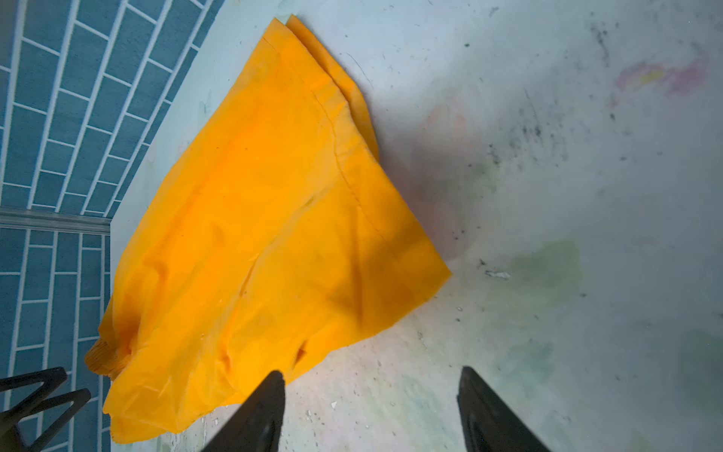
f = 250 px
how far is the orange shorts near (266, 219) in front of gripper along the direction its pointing Roughly 0.171 m ahead of the tips.
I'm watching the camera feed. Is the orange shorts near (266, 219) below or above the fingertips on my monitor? In the image, the orange shorts near (266, 219) is above the fingertips.
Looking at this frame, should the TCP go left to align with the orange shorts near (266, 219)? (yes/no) yes
